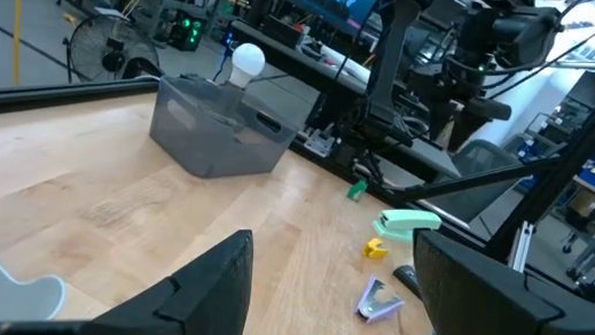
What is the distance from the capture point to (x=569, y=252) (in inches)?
182.59

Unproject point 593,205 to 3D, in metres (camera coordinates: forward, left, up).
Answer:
(4.730, -3.820, -0.496)

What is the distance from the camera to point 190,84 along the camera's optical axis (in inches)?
21.94

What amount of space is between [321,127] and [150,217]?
668mm

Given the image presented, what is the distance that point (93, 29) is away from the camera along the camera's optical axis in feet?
7.607

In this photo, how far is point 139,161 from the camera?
44.5cm

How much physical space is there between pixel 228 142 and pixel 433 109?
1.135 ft

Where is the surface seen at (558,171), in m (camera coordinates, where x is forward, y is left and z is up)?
(0.671, -0.477, -0.007)

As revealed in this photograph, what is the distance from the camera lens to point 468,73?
55.1 centimetres

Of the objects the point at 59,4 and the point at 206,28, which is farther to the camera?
the point at 206,28

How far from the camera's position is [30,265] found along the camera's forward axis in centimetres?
25.6

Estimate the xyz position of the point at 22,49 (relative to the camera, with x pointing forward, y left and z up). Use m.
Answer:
(2.645, 1.966, 0.839)

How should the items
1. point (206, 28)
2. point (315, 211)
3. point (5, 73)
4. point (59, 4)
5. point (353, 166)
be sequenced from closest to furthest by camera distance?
point (315, 211)
point (353, 166)
point (5, 73)
point (59, 4)
point (206, 28)

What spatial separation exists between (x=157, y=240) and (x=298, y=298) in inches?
5.75

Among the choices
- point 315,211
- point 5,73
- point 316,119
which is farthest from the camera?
point 5,73

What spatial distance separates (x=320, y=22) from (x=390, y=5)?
0.596m

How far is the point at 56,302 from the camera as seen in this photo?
160 millimetres

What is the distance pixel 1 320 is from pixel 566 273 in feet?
16.331

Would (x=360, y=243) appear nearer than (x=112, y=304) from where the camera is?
No

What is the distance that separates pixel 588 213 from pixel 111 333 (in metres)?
6.066

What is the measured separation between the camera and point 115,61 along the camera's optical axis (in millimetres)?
2354

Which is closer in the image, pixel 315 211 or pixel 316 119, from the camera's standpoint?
pixel 315 211

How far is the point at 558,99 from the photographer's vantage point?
435.6cm
